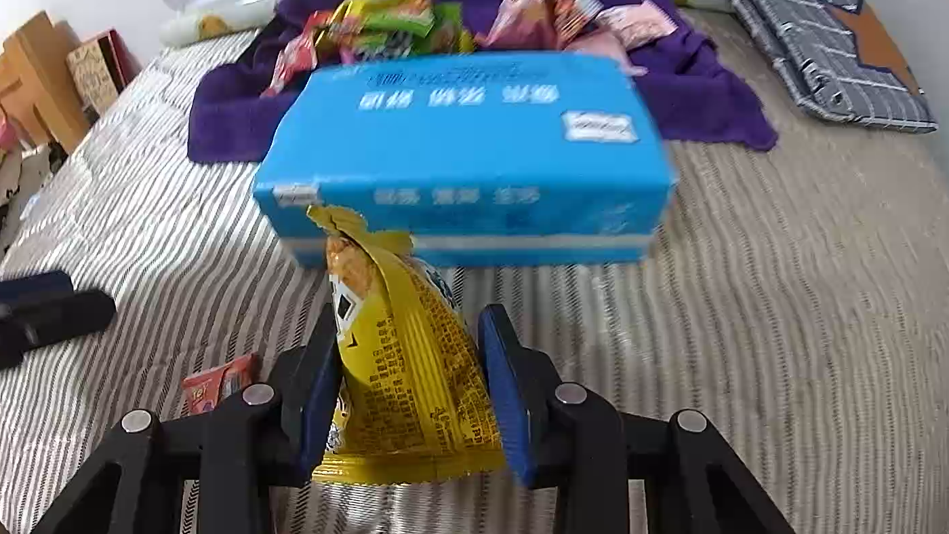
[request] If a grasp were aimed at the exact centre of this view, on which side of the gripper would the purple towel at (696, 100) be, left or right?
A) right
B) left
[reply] A
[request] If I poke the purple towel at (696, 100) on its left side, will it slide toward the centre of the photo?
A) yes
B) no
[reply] B
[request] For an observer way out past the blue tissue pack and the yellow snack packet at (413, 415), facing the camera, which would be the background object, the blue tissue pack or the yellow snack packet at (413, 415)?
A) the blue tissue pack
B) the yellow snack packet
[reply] B
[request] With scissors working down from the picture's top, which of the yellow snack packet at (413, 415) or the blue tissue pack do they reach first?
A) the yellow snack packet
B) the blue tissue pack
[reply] B
